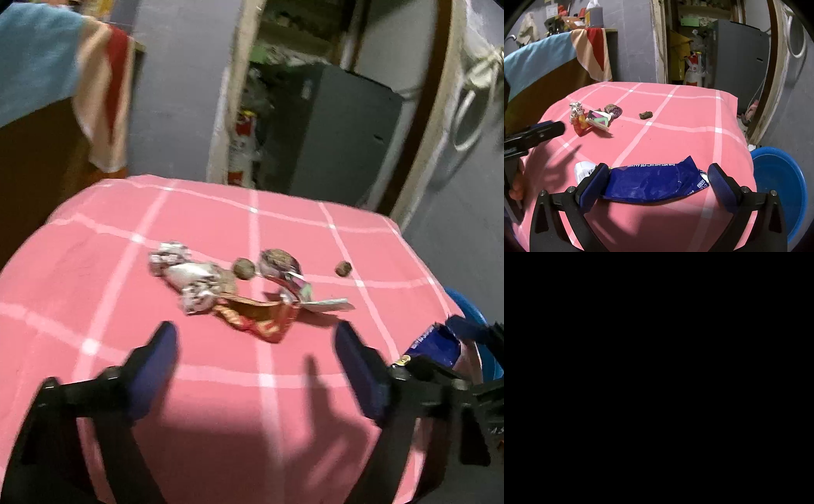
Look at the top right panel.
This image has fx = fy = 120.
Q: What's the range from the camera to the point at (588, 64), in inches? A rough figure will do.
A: 15 inches.
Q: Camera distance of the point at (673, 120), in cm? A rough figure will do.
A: 19 centimeters.
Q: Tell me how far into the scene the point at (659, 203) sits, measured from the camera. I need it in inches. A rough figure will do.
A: 4 inches.
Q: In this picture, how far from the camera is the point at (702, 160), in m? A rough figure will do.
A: 0.12 meters.
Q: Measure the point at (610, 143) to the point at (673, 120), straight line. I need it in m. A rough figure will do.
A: 0.10 meters.
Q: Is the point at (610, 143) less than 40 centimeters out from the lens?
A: Yes.
